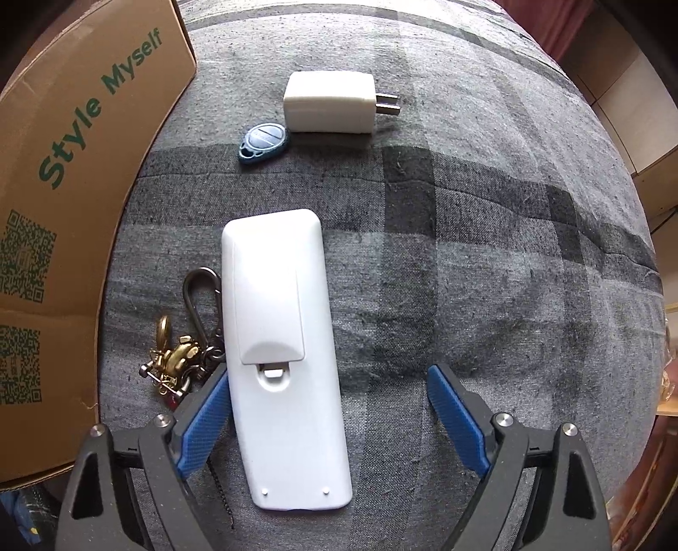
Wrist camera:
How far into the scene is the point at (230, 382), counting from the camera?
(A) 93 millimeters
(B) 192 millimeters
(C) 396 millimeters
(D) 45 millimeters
(A)
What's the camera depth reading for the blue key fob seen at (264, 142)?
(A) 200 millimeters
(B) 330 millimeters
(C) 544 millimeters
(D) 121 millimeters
(D)
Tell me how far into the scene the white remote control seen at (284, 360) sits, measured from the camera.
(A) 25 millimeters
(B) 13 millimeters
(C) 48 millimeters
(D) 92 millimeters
(D)
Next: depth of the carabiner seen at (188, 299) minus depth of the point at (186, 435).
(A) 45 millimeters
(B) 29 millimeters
(A)
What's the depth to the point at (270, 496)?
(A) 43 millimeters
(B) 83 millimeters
(B)
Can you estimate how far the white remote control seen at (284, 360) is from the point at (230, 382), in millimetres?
25 millimeters
